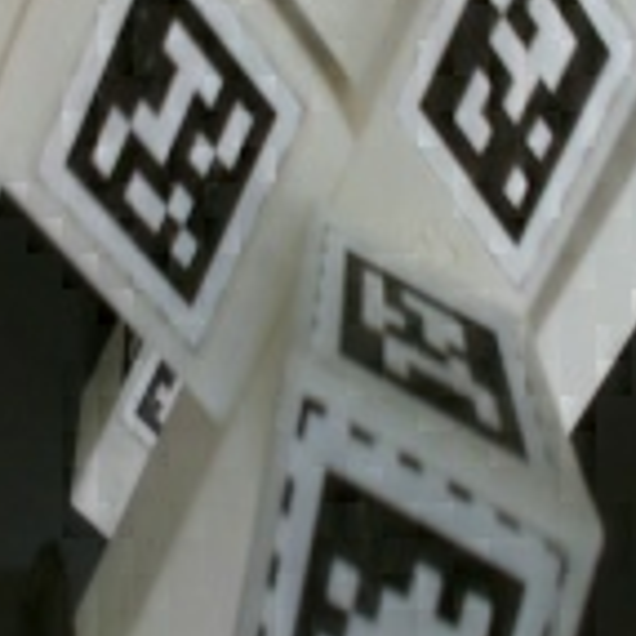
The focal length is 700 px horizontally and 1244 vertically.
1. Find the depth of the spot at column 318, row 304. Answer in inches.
That's 3.2 inches.
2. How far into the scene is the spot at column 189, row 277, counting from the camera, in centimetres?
Its depth is about 10.8 centimetres.
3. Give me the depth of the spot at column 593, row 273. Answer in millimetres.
It's 190 millimetres away.
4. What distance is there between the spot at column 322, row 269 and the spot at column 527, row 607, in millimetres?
That's roughly 33 millimetres.
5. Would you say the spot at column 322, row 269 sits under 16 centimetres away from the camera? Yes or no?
Yes
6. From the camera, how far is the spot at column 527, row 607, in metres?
0.074 metres, roughly.
